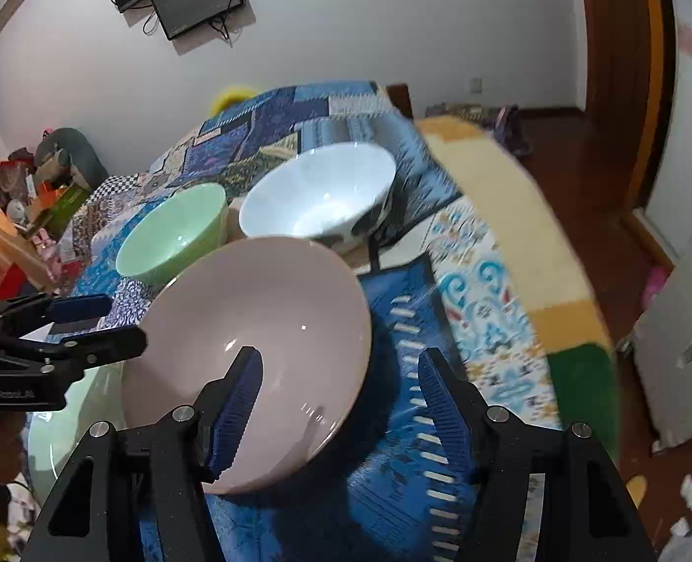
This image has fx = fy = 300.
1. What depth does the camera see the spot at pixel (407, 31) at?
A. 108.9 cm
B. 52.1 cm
A. 108.9 cm
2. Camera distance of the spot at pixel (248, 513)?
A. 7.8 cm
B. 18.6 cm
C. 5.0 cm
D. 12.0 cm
D. 12.0 cm
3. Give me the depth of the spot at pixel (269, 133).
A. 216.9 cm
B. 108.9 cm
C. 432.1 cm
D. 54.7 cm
D. 54.7 cm
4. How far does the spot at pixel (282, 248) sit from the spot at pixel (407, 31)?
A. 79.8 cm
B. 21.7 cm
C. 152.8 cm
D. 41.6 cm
C. 152.8 cm
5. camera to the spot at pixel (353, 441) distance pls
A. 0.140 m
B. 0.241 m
A. 0.140 m
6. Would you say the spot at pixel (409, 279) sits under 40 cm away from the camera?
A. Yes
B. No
A. Yes
